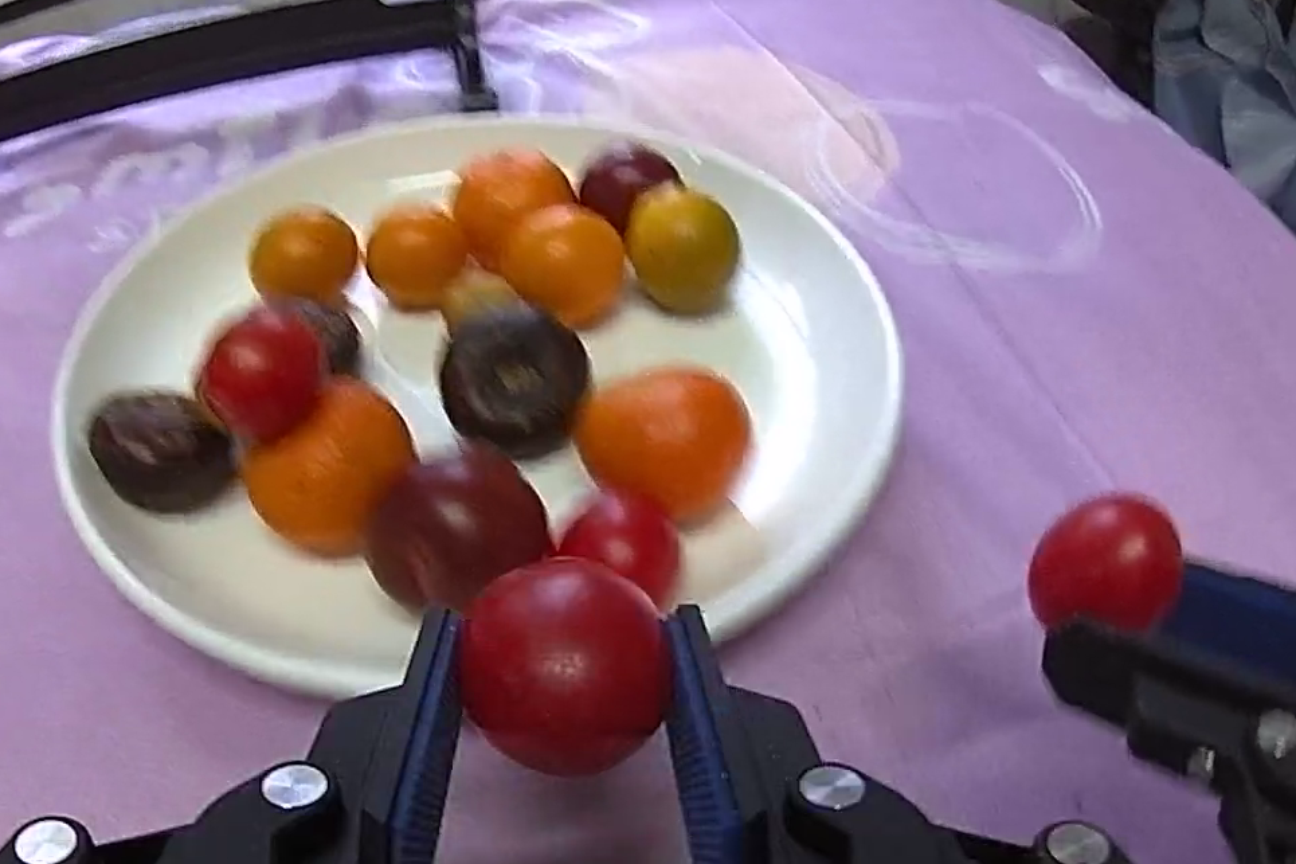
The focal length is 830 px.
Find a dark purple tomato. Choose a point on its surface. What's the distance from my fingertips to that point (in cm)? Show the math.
Where the fingertips would meet: pixel (557, 645), depth ≈ 13.1 cm
Dark purple tomato: pixel (462, 517), depth ≈ 17.1 cm
Ahead = object depth − fingertip depth = 17.1 − 13.1 = 4.0 cm
Right of the fingertips ≈ -2.0 cm
Down from the fingertips ≈ -1.6 cm
Straight-line distance = √(ahead² + right² + down²) = √(4.0² + (-2.0)² + (-1.6)²) = 4.7 cm
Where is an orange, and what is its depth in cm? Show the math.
Location: (320, 481)
Edge pixels: (270, 527), (400, 417)
Apparent span = √((400 − 270)² + (527 − 417)²) = 170 px
Actual span ≈ 4.2 cm
Distance from the camera = focal length × actual span ÷ apparent span = 830 × 4.2 ÷ 170 = 20.5 cm
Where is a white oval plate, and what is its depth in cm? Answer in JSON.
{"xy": [806, 336], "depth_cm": 25.7}
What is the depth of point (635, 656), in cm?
10.5
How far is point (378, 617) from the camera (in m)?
0.194
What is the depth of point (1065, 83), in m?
0.417
